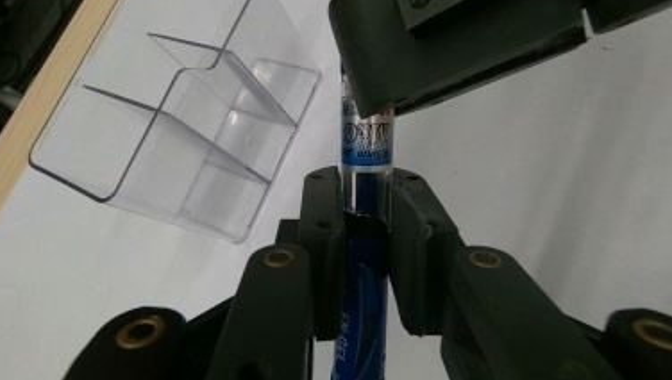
the depth at the blue pen at (361, 284) (inches)? 3.6 in
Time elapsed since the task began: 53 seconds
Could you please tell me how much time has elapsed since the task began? 53 seconds have elapsed since the task began.
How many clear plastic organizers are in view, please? Just one
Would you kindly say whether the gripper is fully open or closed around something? The gripper is closed around an object.
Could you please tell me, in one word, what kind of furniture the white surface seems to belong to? Table
Do you think the spot at (18, 322) or the spot at (454, 206) is closer to the camera? the spot at (454, 206)
